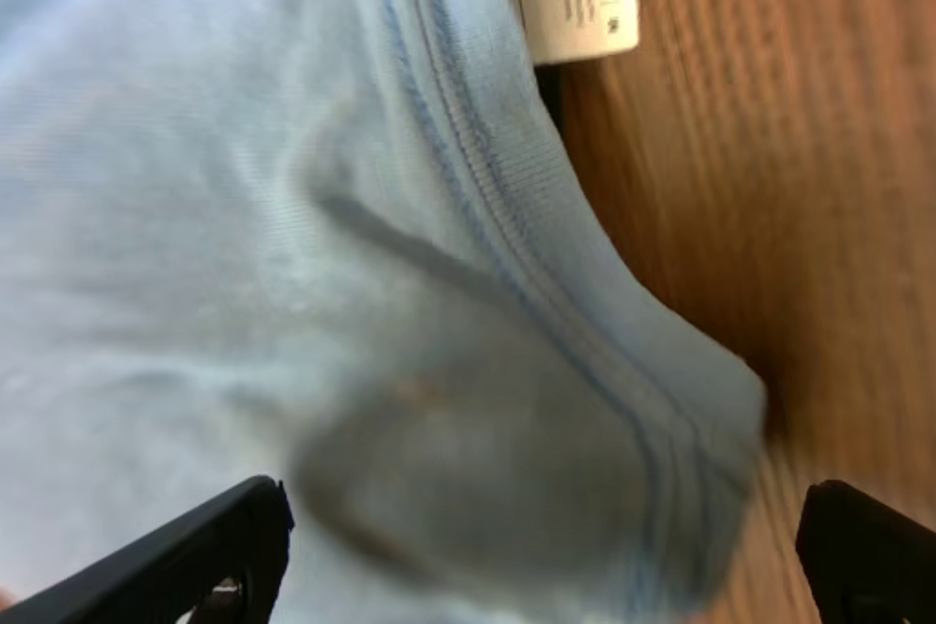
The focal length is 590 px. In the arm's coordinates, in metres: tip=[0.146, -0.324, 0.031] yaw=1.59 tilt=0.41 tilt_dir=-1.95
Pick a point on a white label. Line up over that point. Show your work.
White label: pixel (577, 10)
Where the gripper would land: (586, 443)
Offset right in the image ≈ -0.007 m
Offset up in the image ≈ 0.080 m
Image right, in the arm's axes = (cos(yaw), sin(yaw)) = (cos(1.59), sin(1.59)) = (-0.019, 1.000)
Image up, in the arm's axes = (-sin(yaw), cos(yaw)) = (-1.000, -0.019)
Move = offset right × image right + offset up × image up = -0.007 × (-0.019, 1.000) + 0.080 × (-1.000, -0.019) = (-0.080, -0.009) m
Goal = tip + move = (0.146, -0.324) + (-0.080, -0.009) = (0.066, -0.333) m
Length of the move = √((-0.080)² + (-0.009)²) = 0.081 m
Lined up before moving (within 0.02 m)? 0.081 ≥ 0.02, so no
